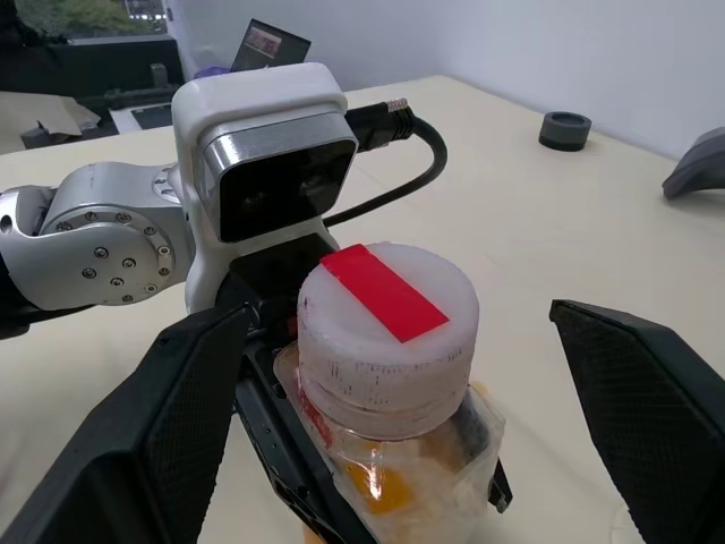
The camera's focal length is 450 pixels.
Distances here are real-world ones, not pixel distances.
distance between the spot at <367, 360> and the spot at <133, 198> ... 15.9 centimeters
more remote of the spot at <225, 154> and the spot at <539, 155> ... The spot at <539, 155>
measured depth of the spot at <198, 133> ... 11.5 centimeters
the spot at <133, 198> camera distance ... 20.0 centimeters
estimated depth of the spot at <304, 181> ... 13.3 centimeters
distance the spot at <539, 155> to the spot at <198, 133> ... 58.0 centimeters
